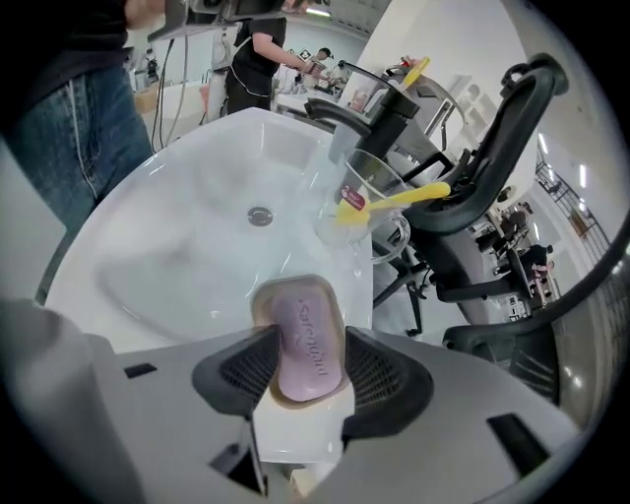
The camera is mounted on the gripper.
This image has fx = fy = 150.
1. the surface at <234, 232> further than 30 inches from cam
(yes/no)
No.
2. What's the range from the camera to the sink at pixel <196, 227>?
9.9 inches.
3. From this vantage point, how far off is the surface at <209, 248>?
9.8 inches.
4. Looking at this photo, is the surface at <330, 139> or the surface at <227, 244> farther from where the picture was taken?
The surface at <330, 139>.
5. How much distance separates the camera from the surface at <400, 263>?
28.0 inches.
6. From where the camera sits, does the surface at <228, 218> lie nearer than the surface at <282, 331>? (yes/no)
No.
7. Can you estimate how far the surface at <330, 139> is from the sink at pixel <196, 227>?
17.3 inches.
